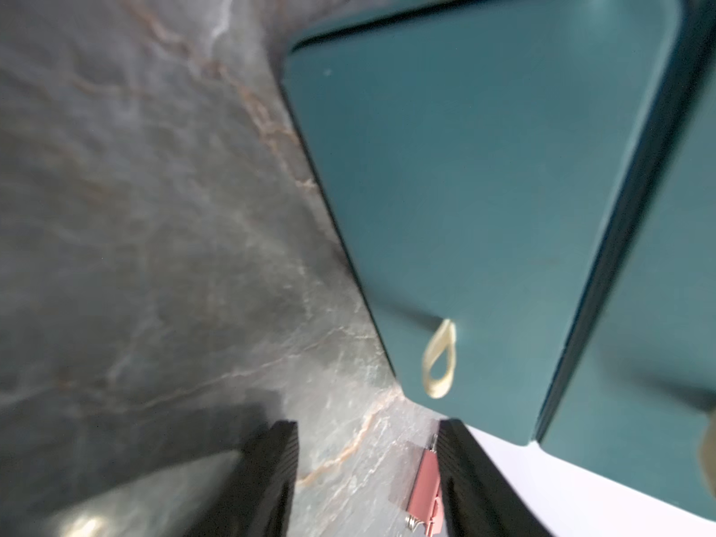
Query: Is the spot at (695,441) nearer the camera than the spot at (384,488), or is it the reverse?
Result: the spot at (695,441)
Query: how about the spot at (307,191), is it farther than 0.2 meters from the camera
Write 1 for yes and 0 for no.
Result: 0
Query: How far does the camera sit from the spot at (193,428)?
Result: approx. 0.071 meters
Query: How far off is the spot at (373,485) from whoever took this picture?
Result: approx. 0.183 meters
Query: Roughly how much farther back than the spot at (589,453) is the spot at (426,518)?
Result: approx. 0.129 meters
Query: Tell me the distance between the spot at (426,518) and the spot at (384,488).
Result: approx. 0.097 meters
